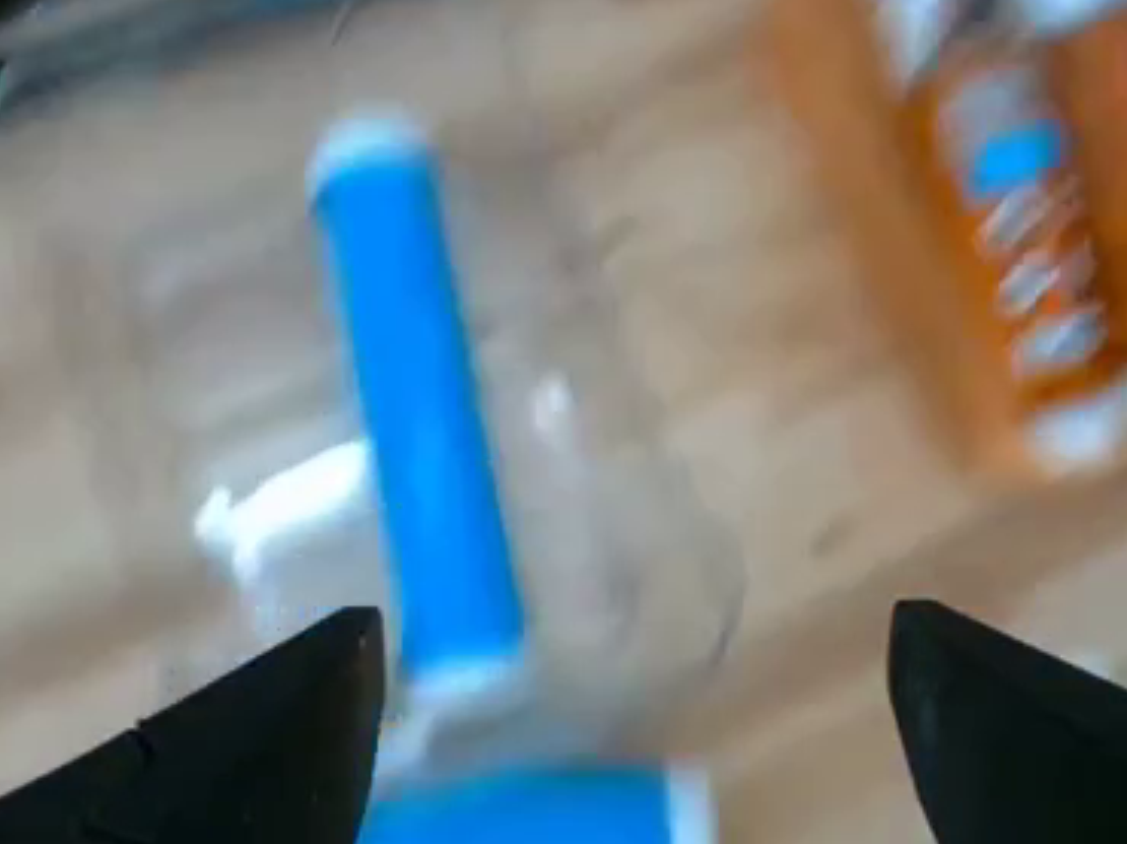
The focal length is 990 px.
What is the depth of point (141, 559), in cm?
38.3
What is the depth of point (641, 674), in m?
0.399
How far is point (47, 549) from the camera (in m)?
0.380
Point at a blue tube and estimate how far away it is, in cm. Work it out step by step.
Pixel: (376, 178)
Opposite edges: (365, 116), (472, 700)
Size in pixels = sqrt((472 - 365)^2 + (700 - 116)^2) = 594 px
Real size ≈ 22.1 cm
Distance from the camera = focal length * real size / size in pixels = 990 * 22.1 / 594 = 36.8 cm
